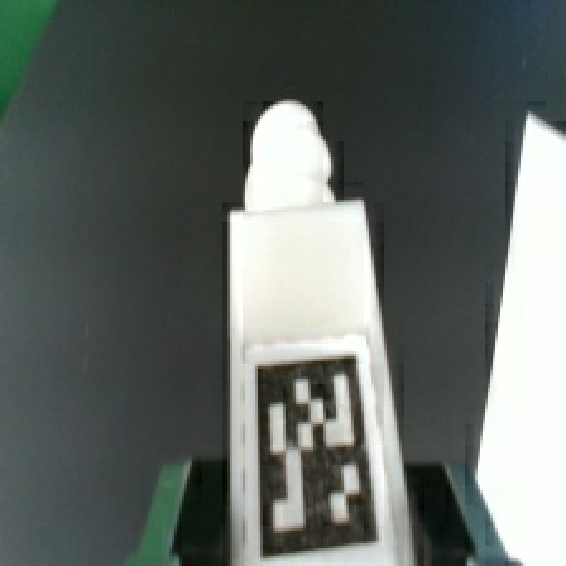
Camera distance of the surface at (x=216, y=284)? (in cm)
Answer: approximately 18.8 cm
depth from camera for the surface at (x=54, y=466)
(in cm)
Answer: approximately 17.1 cm
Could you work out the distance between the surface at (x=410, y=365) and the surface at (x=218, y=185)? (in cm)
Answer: approximately 10.4 cm
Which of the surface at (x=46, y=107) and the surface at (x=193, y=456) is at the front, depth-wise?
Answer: the surface at (x=193, y=456)
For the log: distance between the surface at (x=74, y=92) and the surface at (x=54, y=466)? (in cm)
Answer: approximately 10.4 cm
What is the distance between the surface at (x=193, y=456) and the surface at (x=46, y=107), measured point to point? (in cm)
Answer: approximately 12.5 cm
